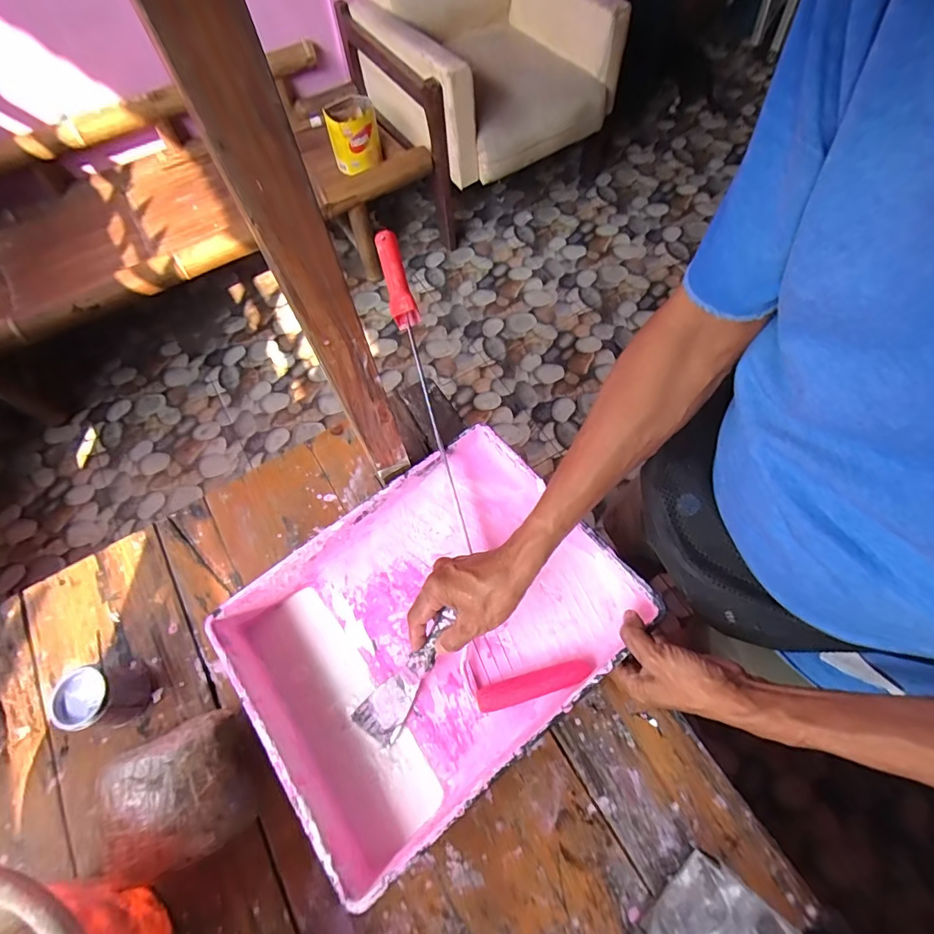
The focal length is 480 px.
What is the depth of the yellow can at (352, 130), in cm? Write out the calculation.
Opposite edges: (344, 97), (365, 172)
Actual size ≈ 24.4 cm
Size in pixels = sqrt((365 - 344)^2 + (172 - 97)^2) = 78 px
Distance from the camera = focal length * actual size / size in pixels = 480 * 24.4 / 78 = 150.2 cm
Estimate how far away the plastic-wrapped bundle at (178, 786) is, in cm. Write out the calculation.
Opposite edges: (102, 838), (260, 759)
Actual size ≈ 16.1 cm
Size in pixels = sqrt((260 - 102)^2 + (838 - 759)^2) = 177 px
Distance from the camera = focal length * actual size / size in pixels = 480 * 16.1 / 177 = 43.7 cm
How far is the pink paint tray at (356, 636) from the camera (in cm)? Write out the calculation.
Opposite edges: (309, 842), (609, 546)
Actual size ≈ 42.3 cm
Size in pixels = sqrt((609 - 309)^2 + (842 - 546)^2) = 421 px
Distance from the camera = focal length * actual size / size in pixels = 480 * 42.3 / 421 = 48.2 cm
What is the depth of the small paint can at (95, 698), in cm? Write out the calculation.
Opposite edges: (47, 704), (156, 685)
Actual size ≈ 11.2 cm
Size in pixels = sqrt((156 - 47)^2 + (704 - 685)^2) = 111 px
Distance from the camera = focal length * actual size / size in pixels = 480 * 11.2 / 111 = 48.4 cm
